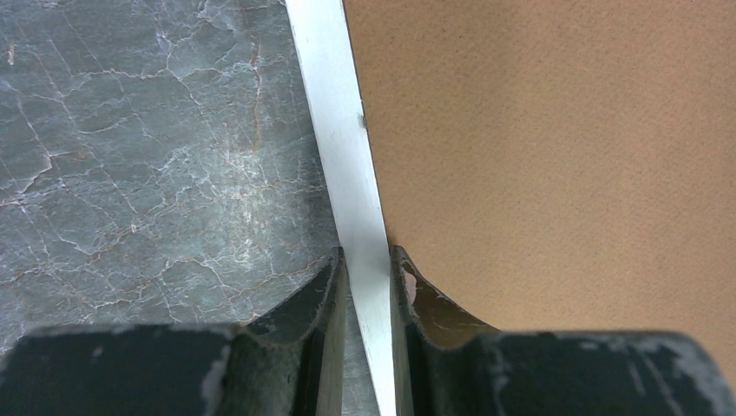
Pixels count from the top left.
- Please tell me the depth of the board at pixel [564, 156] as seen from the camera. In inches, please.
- Roughly 6.1 in.
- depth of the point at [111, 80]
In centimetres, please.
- Roughly 13.8 cm.
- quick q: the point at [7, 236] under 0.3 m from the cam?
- Yep.
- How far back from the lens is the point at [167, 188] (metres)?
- Roughly 0.152 m.
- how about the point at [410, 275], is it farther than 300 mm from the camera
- Nope.
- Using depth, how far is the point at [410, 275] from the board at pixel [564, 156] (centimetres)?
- Roughly 9.1 cm.
